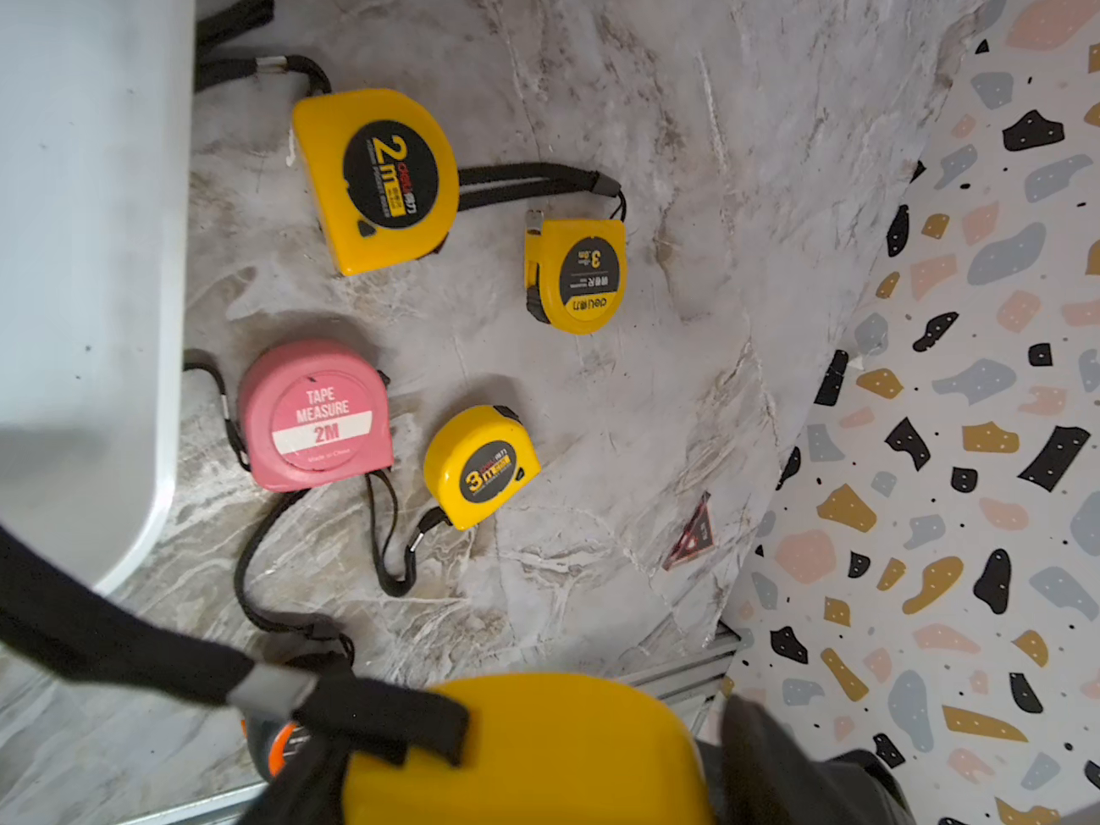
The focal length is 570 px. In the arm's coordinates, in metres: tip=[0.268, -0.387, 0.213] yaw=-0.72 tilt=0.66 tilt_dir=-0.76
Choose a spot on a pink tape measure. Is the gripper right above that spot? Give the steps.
Pink tape measure: at (314, 408)
Spot straight below the gripper: (263, 363)
Gap right in the image ≈ 0.013 m
Gap up in the image ≈ -0.021 m
Image right, in the arm's axes = (cos(yaw), sin(yaw)) = (cos(-0.72), sin(-0.72)) = (0.752, -0.659)
Image up, in the arm's axes = (-sin(yaw), cos(yaw)) = (0.659, 0.752)
Move = gap right · image right + gap up · image up = 0.013 · (0.752, -0.659) + (-0.021) · (0.659, 0.752) = (-0.004, -0.024) m
New position = tip + move = (0.268, -0.387) + (-0.004, -0.024) = (0.264, -0.411) m
Distance to move = √((-0.004)² + (-0.024)²) = 0.024 m
Lined up (within 0.02 m)? 0.024 ≥ 0.02, so no
